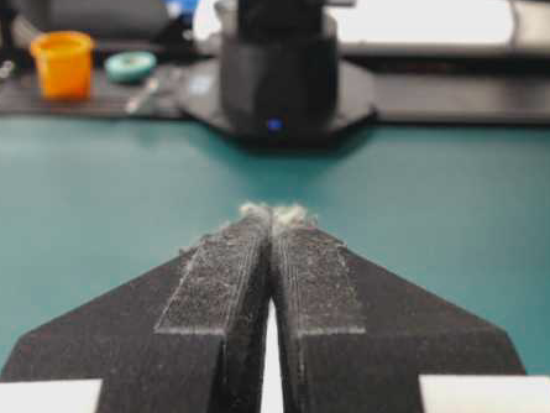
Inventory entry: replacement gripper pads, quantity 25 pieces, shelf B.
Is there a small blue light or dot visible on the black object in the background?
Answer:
Yes, there is a small blue spot on the black object.
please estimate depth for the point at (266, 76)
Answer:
774 millimeters
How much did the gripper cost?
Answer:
The photo can't tell us what the gripper cost.
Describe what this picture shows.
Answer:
Two dark gripper fingers with worn, fuzzy tips reach over a teal surface, with a black round-based device, an orange cup-like container and other blurry items in the background.
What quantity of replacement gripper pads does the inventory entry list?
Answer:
25 pieces
